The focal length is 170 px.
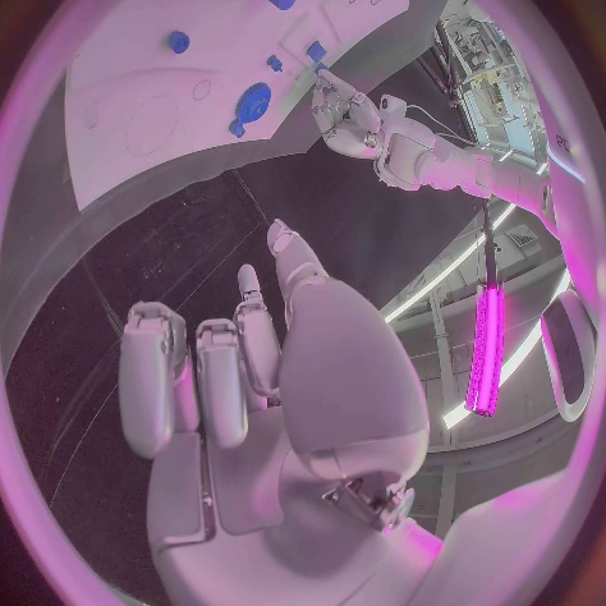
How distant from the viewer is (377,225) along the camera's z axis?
3.562 feet

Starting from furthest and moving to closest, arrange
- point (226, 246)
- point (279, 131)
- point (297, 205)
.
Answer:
1. point (297, 205)
2. point (226, 246)
3. point (279, 131)

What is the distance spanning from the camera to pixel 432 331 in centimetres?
244.4

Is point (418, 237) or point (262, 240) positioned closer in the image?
point (262, 240)

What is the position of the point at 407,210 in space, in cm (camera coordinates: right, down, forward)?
(74.3, -52.4, 103.4)

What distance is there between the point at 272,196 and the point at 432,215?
1177 mm

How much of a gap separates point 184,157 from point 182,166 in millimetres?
17

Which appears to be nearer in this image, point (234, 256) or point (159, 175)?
point (159, 175)

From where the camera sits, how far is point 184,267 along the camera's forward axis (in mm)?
643

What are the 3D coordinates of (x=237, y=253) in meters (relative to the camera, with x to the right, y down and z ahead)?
(-0.330, -0.200, 0.817)

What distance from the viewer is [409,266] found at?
1.22 metres

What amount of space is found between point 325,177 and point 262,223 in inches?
16.95

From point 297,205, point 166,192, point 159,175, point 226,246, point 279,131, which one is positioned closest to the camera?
point 159,175

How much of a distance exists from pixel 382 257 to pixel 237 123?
1207 millimetres

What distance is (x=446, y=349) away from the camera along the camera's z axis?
74.94 inches

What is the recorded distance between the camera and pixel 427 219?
41.60 inches

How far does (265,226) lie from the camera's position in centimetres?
92.3

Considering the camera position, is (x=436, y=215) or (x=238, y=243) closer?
(x=238, y=243)

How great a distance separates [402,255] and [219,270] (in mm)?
1244

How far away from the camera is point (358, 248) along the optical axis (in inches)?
45.59

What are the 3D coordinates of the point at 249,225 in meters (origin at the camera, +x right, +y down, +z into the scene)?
(-0.287, -0.339, 0.877)

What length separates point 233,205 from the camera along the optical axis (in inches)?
31.88

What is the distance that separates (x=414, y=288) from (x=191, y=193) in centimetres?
309.3
